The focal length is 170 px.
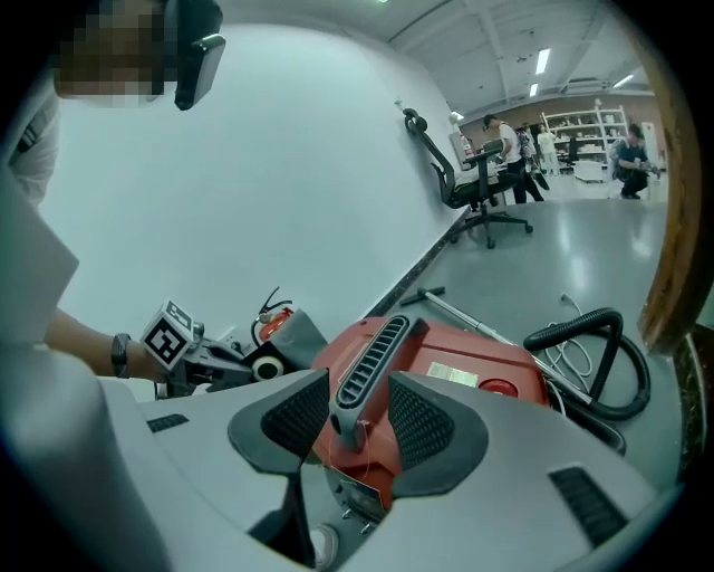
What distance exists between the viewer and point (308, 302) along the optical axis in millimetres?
691

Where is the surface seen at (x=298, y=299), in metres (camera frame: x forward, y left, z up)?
(0.664, 0.247, -0.050)

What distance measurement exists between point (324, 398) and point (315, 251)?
0.66m

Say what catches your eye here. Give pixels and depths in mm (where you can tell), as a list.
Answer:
- black handle (373, 358): 144 mm
- black hose (613, 360)

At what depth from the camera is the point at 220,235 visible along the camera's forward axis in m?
0.47

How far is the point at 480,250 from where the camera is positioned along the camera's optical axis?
106.9 cm

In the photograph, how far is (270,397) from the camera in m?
0.07

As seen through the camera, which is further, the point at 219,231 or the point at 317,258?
the point at 317,258

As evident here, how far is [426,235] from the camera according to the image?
121.3cm

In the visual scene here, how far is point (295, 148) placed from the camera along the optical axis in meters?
0.59

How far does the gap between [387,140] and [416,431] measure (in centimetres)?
137.4

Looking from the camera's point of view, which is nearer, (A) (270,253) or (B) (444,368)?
(B) (444,368)

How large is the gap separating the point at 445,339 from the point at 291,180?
759mm

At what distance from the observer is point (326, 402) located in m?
0.10

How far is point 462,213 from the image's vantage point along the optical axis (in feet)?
5.56

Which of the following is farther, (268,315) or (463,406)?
(268,315)

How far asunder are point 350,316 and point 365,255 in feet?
1.05

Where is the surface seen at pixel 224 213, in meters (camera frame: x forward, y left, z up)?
(0.470, 0.468, 0.258)
